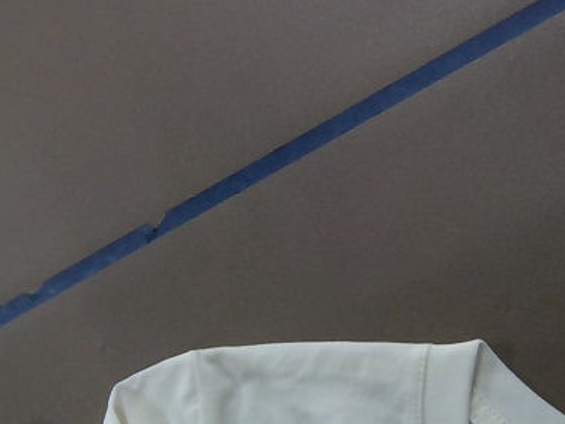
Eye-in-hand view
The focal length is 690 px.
What is the distance between the camera and the point at (490, 301)? About 28.8 centimetres.
distance camera the point at (9, 48) About 40.6 centimetres.
Estimate how far from the lens the point at (523, 373) is. About 27.9 centimetres.
